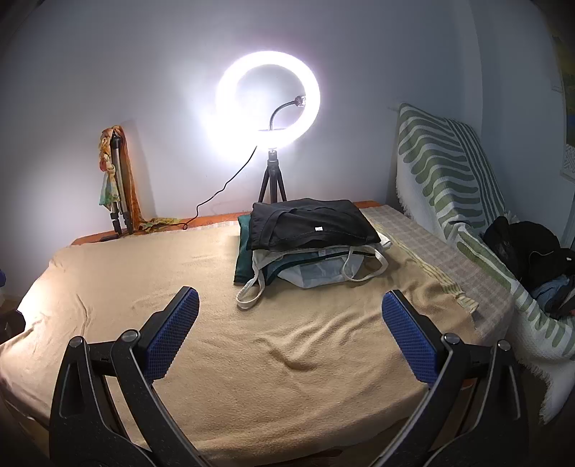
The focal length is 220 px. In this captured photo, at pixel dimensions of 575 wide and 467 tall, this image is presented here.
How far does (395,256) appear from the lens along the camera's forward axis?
1.437ft

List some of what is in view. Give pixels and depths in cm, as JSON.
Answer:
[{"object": "black garment", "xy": [312, 224], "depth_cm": 40.2}]

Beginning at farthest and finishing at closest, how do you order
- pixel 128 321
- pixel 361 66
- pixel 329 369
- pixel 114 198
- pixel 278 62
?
pixel 361 66 > pixel 114 198 > pixel 278 62 > pixel 128 321 > pixel 329 369

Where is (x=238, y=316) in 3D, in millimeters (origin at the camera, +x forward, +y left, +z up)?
(302, 74, -133)

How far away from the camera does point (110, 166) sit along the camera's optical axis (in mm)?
435

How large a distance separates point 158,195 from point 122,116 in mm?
273

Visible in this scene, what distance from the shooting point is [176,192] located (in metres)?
0.589

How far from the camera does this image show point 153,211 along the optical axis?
1.944 ft

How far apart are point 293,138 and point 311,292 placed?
0.377 metres

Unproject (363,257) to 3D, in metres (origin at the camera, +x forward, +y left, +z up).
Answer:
(0.417, -0.147, -0.060)

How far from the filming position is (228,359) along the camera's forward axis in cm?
23.5

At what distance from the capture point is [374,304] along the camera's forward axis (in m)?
0.319

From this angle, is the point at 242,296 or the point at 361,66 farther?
the point at 361,66

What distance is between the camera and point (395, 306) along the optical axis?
9.3 cm

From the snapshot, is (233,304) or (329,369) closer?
(329,369)

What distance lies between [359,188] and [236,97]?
514 millimetres

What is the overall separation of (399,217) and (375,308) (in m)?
0.431

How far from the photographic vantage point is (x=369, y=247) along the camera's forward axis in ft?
1.258
